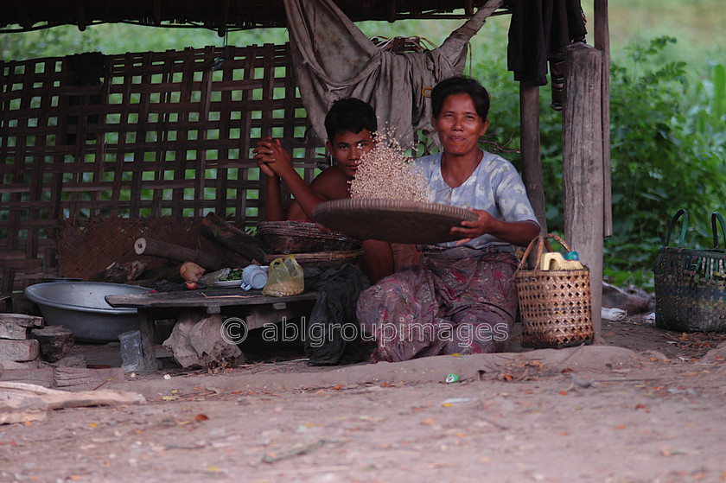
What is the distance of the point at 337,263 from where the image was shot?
829 cm

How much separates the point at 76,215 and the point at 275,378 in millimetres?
4999

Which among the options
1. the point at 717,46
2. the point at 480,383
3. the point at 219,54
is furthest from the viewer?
the point at 717,46

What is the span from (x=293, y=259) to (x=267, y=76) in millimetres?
3780

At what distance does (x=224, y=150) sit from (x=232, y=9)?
1055 mm

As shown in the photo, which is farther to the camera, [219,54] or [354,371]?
[219,54]

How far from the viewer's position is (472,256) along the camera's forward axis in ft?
22.9

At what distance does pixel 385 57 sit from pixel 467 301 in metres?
2.68

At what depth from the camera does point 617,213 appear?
51.3 feet

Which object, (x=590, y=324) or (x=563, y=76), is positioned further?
(x=563, y=76)

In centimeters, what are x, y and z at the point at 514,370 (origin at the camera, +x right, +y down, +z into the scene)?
(59, 50, 582)

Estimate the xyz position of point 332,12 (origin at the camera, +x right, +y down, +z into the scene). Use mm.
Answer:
(-184, -1377, 8969)

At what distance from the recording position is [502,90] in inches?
685

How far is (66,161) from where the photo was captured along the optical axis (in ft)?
37.6

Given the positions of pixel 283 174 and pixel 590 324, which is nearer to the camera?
pixel 590 324

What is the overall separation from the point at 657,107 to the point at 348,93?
7569mm

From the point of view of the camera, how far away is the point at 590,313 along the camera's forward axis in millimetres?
6375

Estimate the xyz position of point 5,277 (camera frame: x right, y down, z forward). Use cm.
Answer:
(-261, 27, 1091)

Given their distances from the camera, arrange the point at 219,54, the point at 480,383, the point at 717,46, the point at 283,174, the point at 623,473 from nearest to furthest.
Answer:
the point at 623,473
the point at 480,383
the point at 283,174
the point at 219,54
the point at 717,46

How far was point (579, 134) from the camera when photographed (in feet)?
23.9

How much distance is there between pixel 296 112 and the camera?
808 inches

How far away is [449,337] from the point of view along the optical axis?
21.9ft

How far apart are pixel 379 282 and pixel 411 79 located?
103 inches
